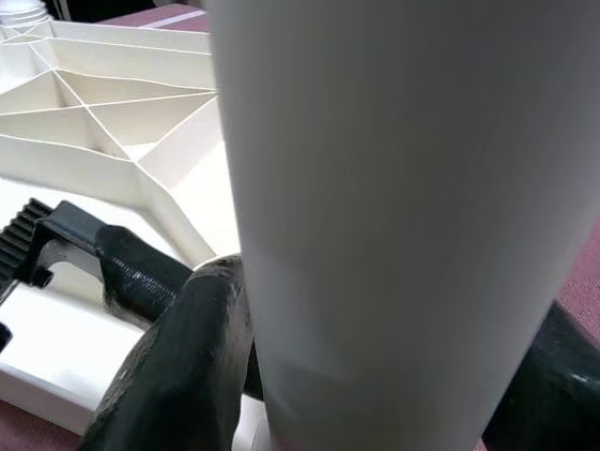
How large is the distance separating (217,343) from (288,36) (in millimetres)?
43

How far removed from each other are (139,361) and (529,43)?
61 mm

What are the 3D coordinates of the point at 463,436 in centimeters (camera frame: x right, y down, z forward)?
(2.4, 3.1, 6.4)

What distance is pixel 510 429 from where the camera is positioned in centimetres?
6.1

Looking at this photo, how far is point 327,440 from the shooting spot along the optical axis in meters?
0.065

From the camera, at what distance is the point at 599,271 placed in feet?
0.827

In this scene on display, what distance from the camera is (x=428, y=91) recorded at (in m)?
0.044

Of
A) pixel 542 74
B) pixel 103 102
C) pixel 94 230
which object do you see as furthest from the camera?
pixel 103 102

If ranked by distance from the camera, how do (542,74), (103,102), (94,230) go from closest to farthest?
(542,74) → (94,230) → (103,102)

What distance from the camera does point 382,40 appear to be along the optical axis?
43mm

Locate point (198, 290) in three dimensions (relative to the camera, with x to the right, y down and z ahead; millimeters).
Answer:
(-17, 11, 70)

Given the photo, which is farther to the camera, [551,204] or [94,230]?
[94,230]

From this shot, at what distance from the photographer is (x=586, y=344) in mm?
61

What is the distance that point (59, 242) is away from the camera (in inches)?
4.18

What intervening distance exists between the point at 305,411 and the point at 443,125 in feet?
0.150

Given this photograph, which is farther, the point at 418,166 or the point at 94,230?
the point at 94,230

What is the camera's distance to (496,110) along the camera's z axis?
0.144 ft

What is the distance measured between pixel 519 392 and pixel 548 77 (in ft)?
0.142

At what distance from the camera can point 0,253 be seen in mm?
108

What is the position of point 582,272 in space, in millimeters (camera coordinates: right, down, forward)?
(167, 28, 251)

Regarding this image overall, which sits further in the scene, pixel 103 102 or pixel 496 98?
pixel 103 102

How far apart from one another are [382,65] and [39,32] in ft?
1.798
